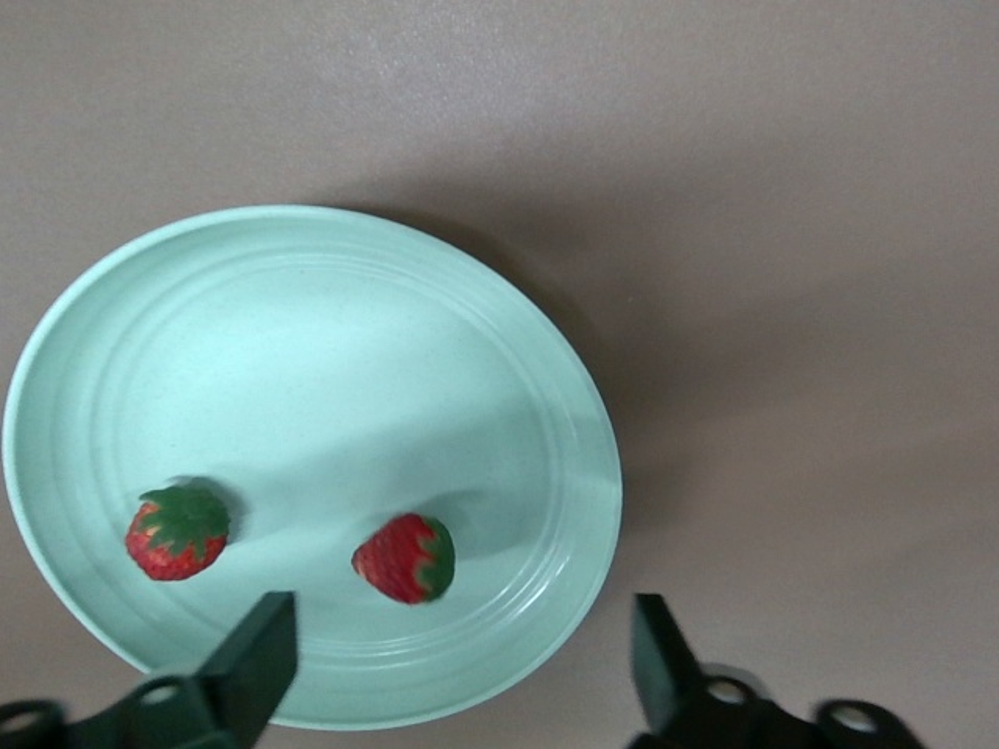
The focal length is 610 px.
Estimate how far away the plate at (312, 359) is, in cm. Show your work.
True span: about 19.7 cm
Edges: (24, 351), (604, 577)
Apparent span = sqrt((604 - 24)^2 + (577 - 351)^2) = 622 px
Depth = focal length * true span / apparent span = 610 * 19.7 / 622 = 19.3 cm
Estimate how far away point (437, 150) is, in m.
0.183
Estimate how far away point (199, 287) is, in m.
0.187
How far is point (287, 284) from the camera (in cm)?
19.0
